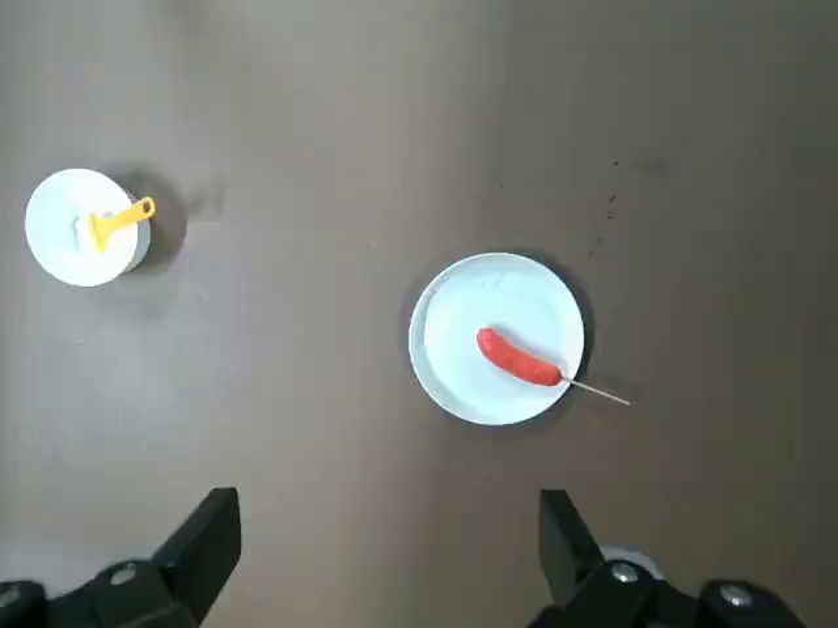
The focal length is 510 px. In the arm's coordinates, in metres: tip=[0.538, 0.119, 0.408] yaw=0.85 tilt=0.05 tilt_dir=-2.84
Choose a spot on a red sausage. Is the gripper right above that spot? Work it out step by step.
Red sausage: at (521, 365)
Spot straight below the gripper: (430, 334)
Error right in the image ≈ 0.095 m
Error up in the image ≈ -0.031 m
Image right, in the arm's axes = (cos(yaw), sin(yaw)) = (cos(0.85), sin(0.85)) = (0.660, 0.751)
Image up, in the arm's axes = (-sin(yaw), cos(yaw)) = (-0.751, 0.660)
Move = error right × image right + error up × image up = 0.095 × (0.660, 0.751) + (-0.031) × (-0.751, 0.660) = (0.086, 0.051) m
Goal = tip + move = (0.538, 0.119) + (0.086, 0.051) = (0.624, 0.170) m
Distance to move = √(0.086² + 0.051²) = 0.100 m
Lined up (within 0.02 m)? 0.100 ≥ 0.02, so no
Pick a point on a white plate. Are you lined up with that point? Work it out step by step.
White plate: at (507, 293)
Spot straight below the gripper: (430, 334)
Error right in the image ≈ 0.082 m
Error up in the image ≈ 0.043 m
Image right, in the arm's axes = (cos(yaw), sin(yaw)) = (cos(0.85), sin(0.85)) = (0.660, 0.751)
Image up, in the arm's axes = (-sin(yaw), cos(yaw)) = (-0.751, 0.660)
Move = error right × image right + error up × image up = 0.082 × (0.660, 0.751) + 0.043 × (-0.751, 0.660) = (0.022, 0.090) m
Goal = tip + move = (0.538, 0.119) + (0.022, 0.090) = (0.560, 0.209) m
Distance to move = √(0.022² + 0.090²) = 0.093 m
Lined up (within 0.02 m)? 0.093 ≥ 0.02, so no
